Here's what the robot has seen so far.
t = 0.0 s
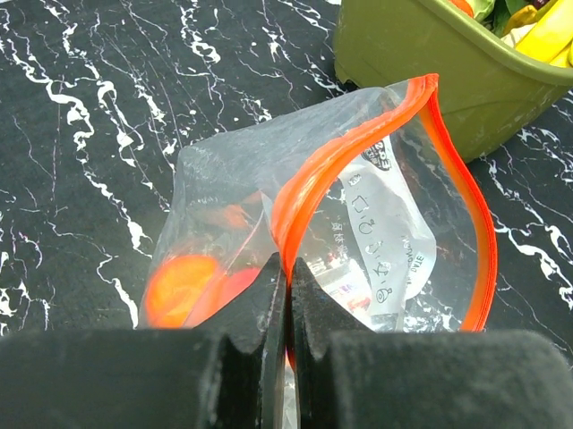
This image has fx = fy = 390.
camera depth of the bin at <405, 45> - 36.9 centimetres.
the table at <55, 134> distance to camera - 40.0 centimetres.
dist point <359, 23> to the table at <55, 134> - 33.4 centimetres.
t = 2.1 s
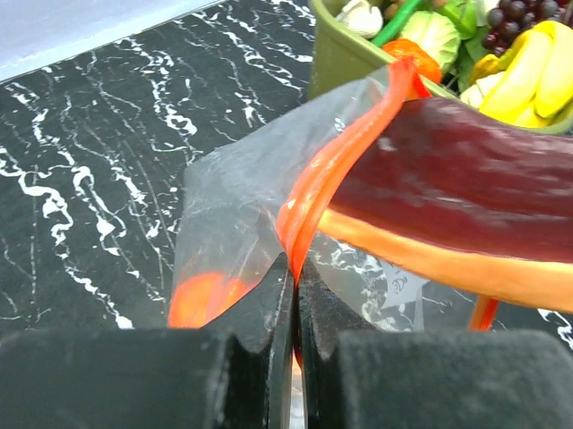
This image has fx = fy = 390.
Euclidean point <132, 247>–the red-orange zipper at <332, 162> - 31.6 centimetres.
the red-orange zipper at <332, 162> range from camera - 13.2 centimetres.
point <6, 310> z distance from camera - 34.8 centimetres.
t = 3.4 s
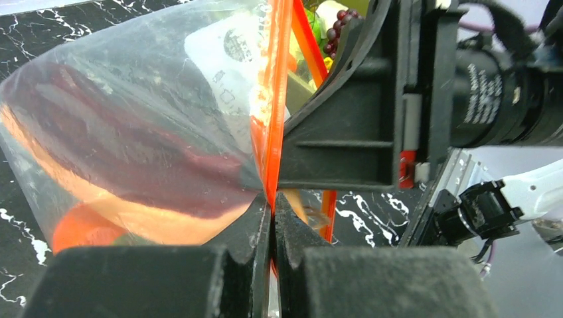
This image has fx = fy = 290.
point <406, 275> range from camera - 3.3 centimetres.
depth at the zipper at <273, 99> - 12.4 centimetres.
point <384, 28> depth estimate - 13.8 centimetres.
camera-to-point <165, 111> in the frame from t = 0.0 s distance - 43.2 centimetres.
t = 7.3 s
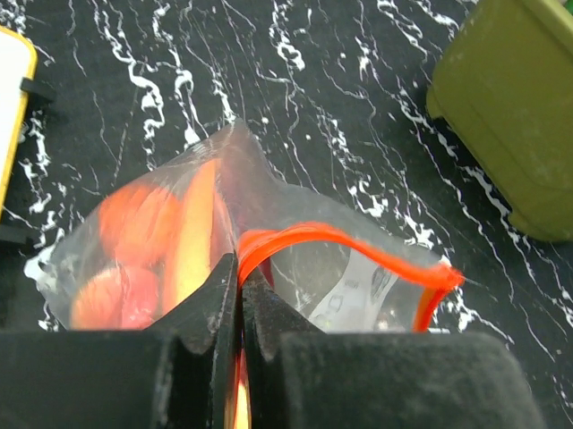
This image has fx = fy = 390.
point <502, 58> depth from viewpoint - 34.1 centimetres.
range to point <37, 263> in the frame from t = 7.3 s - 31.2 centimetres.
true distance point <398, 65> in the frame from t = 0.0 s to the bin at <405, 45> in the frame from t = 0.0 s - 2.6 centimetres.
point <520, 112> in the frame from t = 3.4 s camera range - 15.0 centimetres.
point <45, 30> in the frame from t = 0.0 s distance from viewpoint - 46.0 centimetres.
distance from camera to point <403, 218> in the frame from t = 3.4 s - 53.3 centimetres.
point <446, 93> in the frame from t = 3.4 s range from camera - 13.4 centimetres.
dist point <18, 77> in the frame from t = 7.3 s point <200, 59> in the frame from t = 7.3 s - 18.4 centimetres.
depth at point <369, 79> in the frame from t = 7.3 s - 45.8 centimetres.
